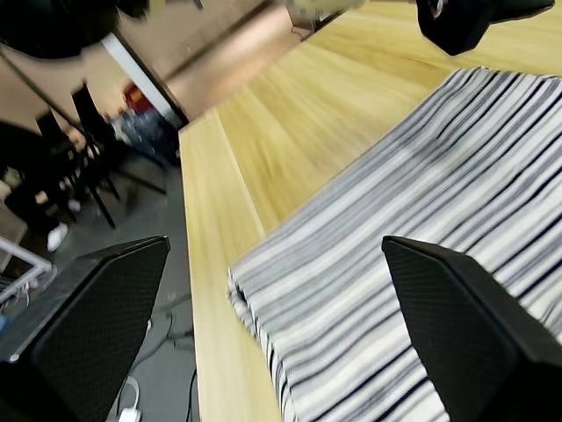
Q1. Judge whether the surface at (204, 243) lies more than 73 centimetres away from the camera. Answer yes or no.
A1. No.

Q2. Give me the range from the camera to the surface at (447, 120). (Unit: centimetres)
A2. ~29.5 centimetres.

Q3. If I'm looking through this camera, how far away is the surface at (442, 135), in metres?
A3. ~0.284 metres.

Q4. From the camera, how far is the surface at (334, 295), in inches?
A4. ~9.0 inches.

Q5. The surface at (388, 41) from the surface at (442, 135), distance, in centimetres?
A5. ~30.3 centimetres.

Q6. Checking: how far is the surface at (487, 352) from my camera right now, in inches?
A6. ~2.1 inches.

